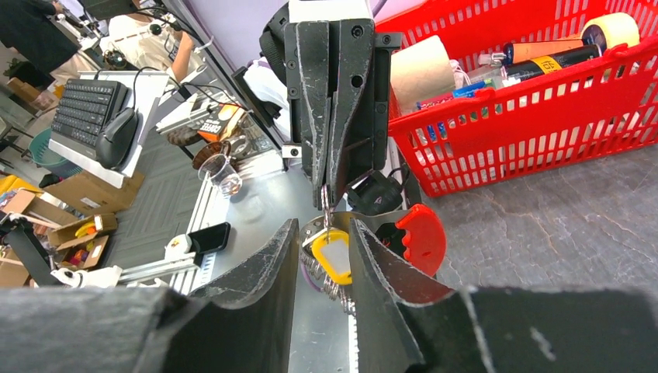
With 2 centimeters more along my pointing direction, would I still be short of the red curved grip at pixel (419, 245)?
Nope.
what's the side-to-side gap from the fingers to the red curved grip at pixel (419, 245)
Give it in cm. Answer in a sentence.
Seen from the wrist camera, the red curved grip at pixel (419, 245) is offset from the fingertips by 5.2 centimeters to the right.
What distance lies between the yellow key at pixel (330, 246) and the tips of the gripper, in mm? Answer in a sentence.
The straight-line distance between the gripper tips and the yellow key at pixel (330, 246) is 23 millimeters.
